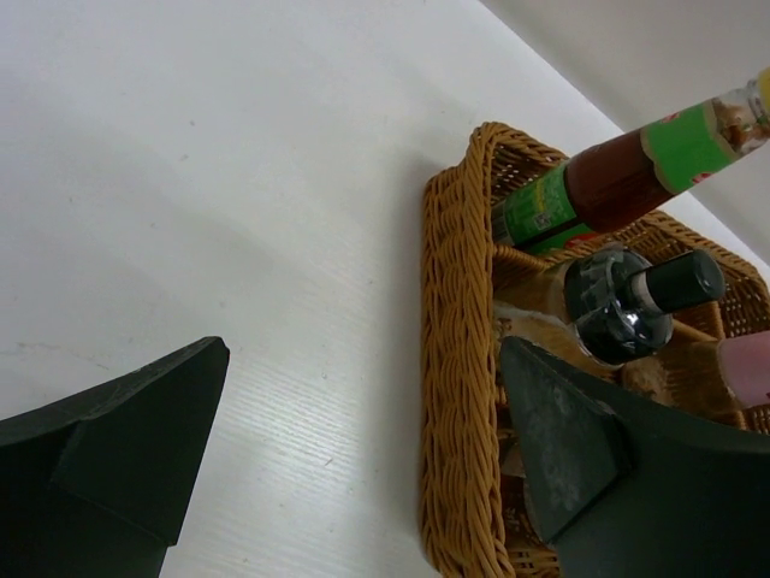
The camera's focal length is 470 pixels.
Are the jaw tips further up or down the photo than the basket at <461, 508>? up
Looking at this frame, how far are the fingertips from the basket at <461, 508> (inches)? about 5.0 in
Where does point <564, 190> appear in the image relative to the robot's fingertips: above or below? above
